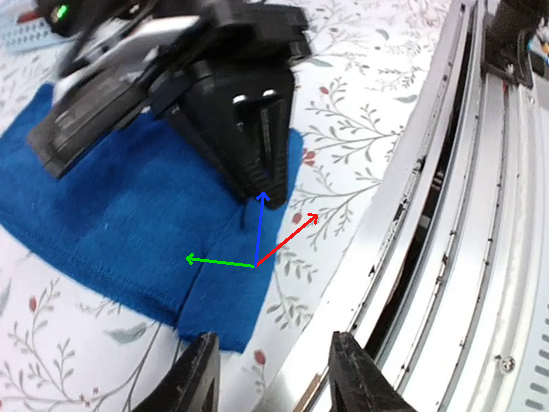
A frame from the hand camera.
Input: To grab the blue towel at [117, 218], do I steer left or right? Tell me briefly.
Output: My answer: left.
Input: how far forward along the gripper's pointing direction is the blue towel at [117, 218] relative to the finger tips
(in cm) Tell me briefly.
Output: Approx. 10.2 centimetres.
